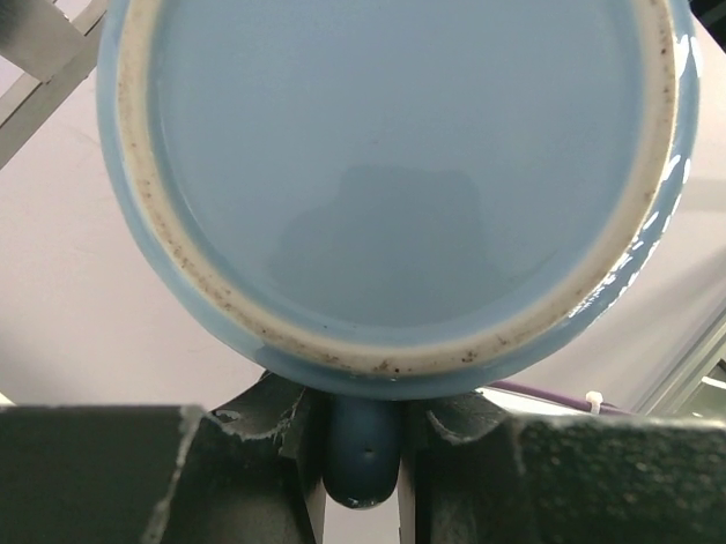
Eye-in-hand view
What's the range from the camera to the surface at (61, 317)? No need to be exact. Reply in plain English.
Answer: The depth is 0.56 m.
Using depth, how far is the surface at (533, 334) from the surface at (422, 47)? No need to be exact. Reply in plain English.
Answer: About 0.05 m.
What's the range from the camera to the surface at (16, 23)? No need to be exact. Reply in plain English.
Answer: About 0.18 m from the camera.
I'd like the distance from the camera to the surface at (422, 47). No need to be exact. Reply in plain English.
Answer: 0.08 m from the camera.
